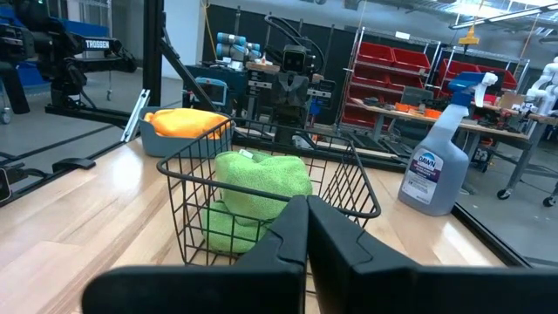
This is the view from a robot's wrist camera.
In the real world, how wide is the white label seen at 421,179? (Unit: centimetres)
6
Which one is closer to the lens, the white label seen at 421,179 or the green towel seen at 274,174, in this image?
green towel
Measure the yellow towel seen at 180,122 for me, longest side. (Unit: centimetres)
15
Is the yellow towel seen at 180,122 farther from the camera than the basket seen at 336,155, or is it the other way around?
basket
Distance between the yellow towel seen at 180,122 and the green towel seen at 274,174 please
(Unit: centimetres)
33
